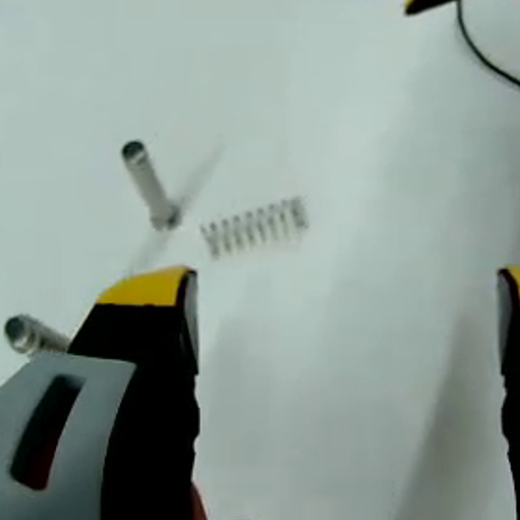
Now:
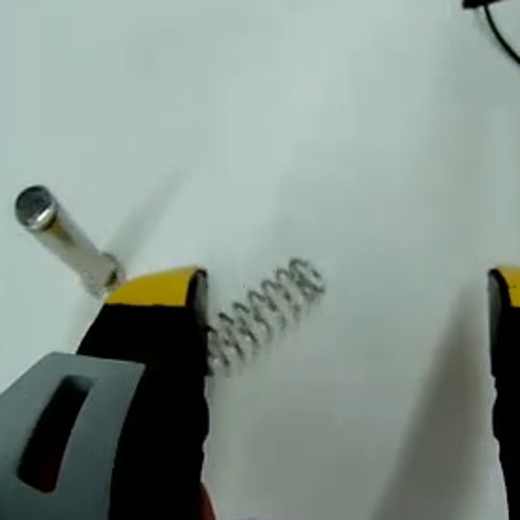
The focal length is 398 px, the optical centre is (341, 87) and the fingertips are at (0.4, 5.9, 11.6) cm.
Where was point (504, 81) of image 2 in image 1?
[476, 84]
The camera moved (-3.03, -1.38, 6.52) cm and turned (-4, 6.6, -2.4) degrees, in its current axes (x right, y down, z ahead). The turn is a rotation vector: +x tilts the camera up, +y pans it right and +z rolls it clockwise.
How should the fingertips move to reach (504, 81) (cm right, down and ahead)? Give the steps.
In image 1: (476, 84)
Lens distortion: small
With the camera's turn undone = (476, 84) rotated by (4, -6.6, 2.4) degrees = (427, 61)
Shift in x = 427 − 504 = -77 px
Pixels from centre = 427 − 341 = 86 px
Depth = (focal length × move right − pixels from centre × move ahead) / shift = (398 × (-3.03) − 86 × 6.52) / (-77) = (-1205.94 − 560.72) / (-77) = -1766.66 / (-77) = 22.9 cm
Right of the camera ≈ 10.0 cm
Down from the camera ≈ -0.4 cm
From the fingertips = (right, down, depth) − fingertips = (10.0, -0.4, 22.9) − (0.4, 5.9, 11.6) = (9.6, -6.3, 11.3) cm
Between the fingers? no
